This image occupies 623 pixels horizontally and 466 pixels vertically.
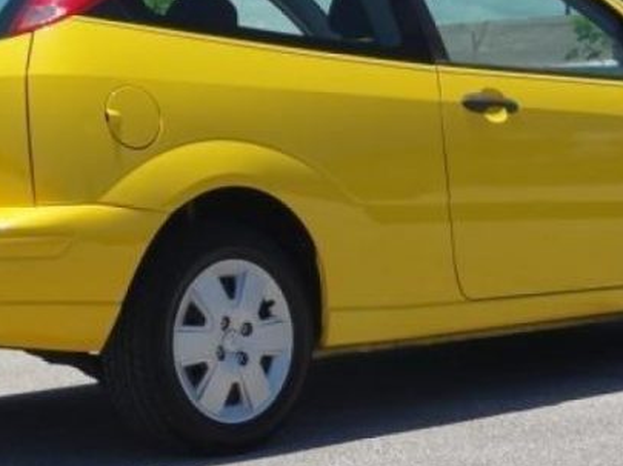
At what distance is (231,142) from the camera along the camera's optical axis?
516cm

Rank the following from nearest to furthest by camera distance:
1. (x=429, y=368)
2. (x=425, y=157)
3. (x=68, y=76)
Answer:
(x=68, y=76) < (x=425, y=157) < (x=429, y=368)

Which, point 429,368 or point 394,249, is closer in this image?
point 394,249

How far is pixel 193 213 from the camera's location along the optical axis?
5.18 metres

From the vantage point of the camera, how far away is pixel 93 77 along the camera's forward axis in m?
4.88

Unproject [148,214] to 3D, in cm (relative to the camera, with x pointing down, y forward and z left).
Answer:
(-5, 493, 45)

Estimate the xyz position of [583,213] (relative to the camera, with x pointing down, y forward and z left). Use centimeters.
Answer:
(-7, 626, -96)

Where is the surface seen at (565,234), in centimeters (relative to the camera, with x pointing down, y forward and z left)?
(1, 620, -88)

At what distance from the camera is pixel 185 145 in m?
5.04

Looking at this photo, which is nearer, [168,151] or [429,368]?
[168,151]

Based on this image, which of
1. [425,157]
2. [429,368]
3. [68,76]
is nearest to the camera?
[68,76]

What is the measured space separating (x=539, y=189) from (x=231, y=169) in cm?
141

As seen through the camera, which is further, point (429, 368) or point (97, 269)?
point (429, 368)

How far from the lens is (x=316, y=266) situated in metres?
5.46

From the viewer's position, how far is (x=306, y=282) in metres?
5.52

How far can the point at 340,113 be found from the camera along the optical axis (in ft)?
18.0

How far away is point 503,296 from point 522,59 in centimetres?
86

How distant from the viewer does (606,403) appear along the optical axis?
605 centimetres

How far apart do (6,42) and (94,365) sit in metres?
0.98

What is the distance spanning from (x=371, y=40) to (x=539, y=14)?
981 millimetres

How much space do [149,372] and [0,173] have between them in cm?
70

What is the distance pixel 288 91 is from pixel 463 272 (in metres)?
0.95

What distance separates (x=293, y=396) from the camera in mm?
5336
